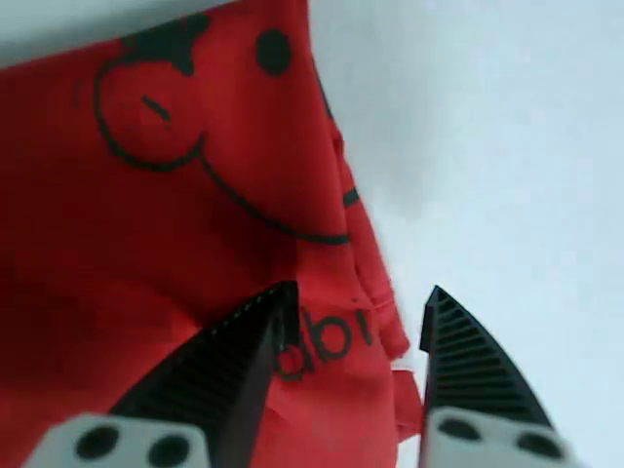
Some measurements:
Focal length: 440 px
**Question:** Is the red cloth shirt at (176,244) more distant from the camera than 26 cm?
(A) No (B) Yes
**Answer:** (A)

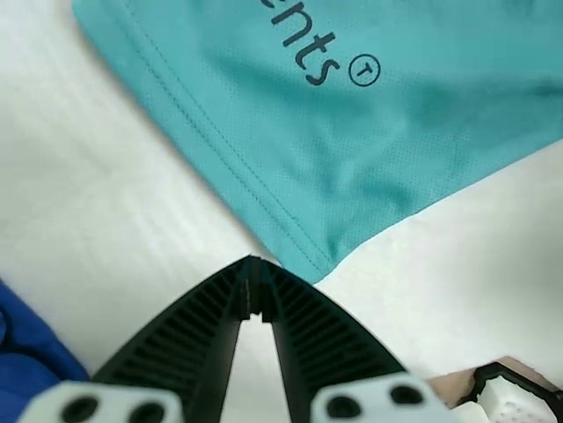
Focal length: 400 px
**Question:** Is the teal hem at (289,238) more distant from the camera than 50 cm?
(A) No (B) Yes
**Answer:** (A)

